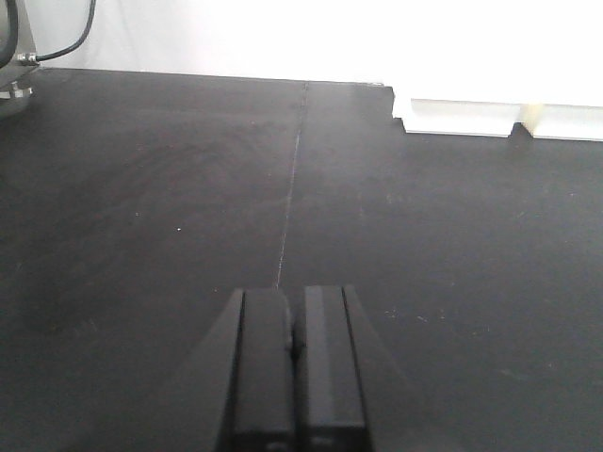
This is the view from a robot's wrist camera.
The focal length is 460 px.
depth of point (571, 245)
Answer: 404 mm
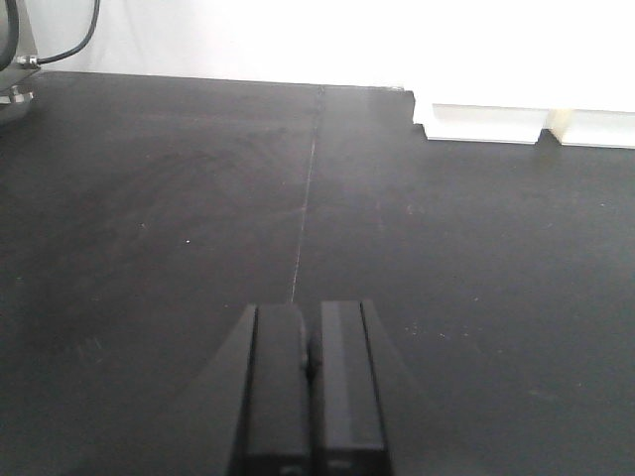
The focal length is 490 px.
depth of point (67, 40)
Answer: 783 mm
